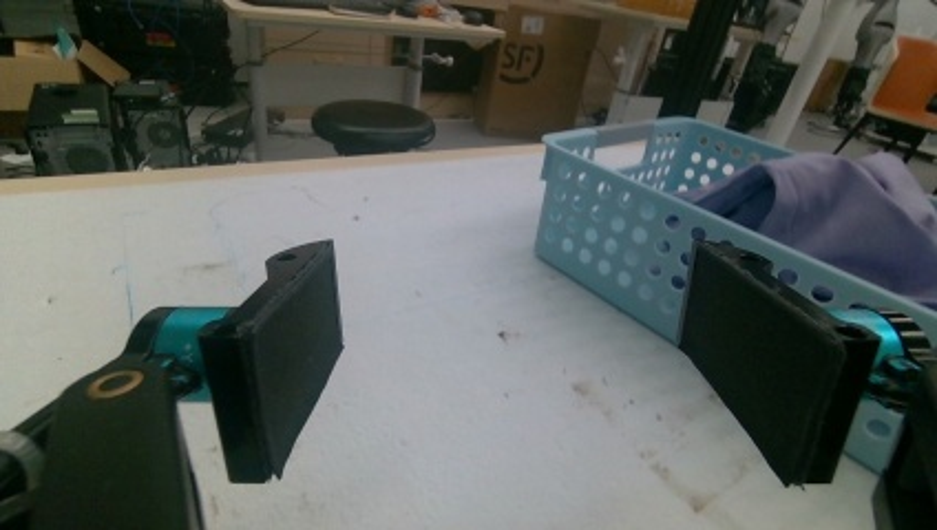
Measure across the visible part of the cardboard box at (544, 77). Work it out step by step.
Physical span ≈ 55.2 cm
Endpoints: (486, 63), (583, 87)
Apparent span = √((583 - 486)² + (87 - 63)²) = 100 px
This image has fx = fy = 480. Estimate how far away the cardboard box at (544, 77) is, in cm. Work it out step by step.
Depth = focal length · physical span / apparent span = 480 · 55.2 / 100 = 265.0 cm
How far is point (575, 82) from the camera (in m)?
2.607
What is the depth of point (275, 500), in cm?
17.2
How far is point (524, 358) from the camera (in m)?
0.254
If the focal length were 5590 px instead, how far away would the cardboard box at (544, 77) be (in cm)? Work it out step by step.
Depth = focal length · physical span / apparent span = 5590 · 55.2 / 100 = 3085.7 cm
